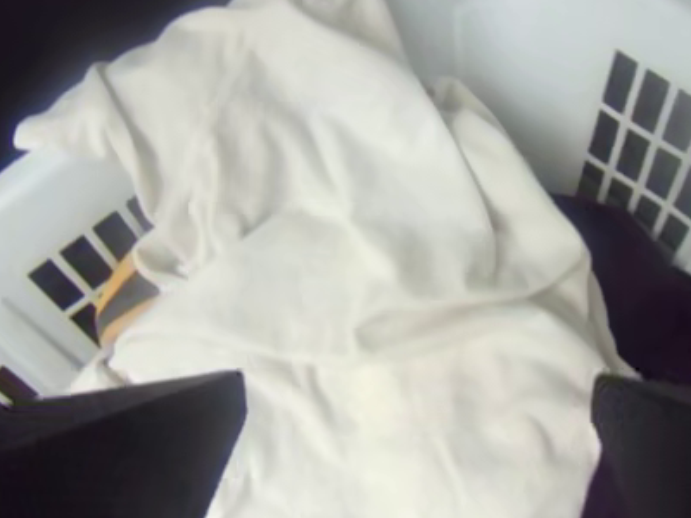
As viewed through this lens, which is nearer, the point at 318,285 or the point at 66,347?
the point at 318,285

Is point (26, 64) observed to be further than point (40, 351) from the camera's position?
Yes

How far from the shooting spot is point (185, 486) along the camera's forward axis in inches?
3.45

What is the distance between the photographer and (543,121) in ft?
1.12

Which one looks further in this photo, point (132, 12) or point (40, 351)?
point (132, 12)

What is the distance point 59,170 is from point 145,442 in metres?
0.21

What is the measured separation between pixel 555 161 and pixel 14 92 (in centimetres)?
66.9

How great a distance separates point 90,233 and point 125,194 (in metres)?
0.03

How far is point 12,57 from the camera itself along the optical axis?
2.092 feet

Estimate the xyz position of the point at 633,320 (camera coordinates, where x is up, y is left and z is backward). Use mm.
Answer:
(-33, -150, -286)

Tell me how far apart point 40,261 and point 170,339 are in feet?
0.25

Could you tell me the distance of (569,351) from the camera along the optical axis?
0.802 ft

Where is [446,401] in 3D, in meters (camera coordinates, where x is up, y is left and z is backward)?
(-0.061, -0.042, -0.248)

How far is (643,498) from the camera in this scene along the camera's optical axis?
3.31 inches

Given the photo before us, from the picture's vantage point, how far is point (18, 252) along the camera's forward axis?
0.26m

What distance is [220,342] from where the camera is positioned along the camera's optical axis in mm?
261

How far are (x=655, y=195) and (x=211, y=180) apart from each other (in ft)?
0.80

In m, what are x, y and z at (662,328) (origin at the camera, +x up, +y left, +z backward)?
(-0.038, -0.165, -0.280)

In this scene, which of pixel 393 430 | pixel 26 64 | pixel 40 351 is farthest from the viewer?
pixel 26 64

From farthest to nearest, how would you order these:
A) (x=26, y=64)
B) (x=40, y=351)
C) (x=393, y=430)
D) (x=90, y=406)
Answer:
(x=26, y=64) → (x=40, y=351) → (x=393, y=430) → (x=90, y=406)

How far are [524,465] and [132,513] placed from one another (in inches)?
7.83

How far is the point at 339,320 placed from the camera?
0.26m

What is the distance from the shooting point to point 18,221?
248mm
